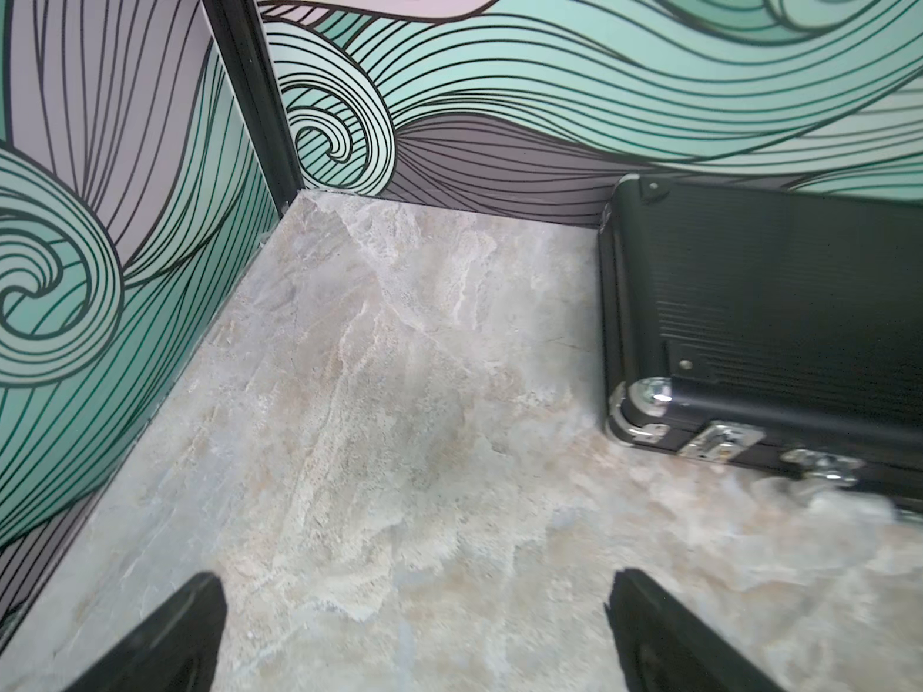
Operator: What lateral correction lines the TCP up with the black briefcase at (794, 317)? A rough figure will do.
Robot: 9 in to the right
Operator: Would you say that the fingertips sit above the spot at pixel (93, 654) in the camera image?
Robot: Yes
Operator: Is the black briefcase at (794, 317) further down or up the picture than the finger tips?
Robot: Up
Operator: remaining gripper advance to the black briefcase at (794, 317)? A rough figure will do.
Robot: Approx. 6 in
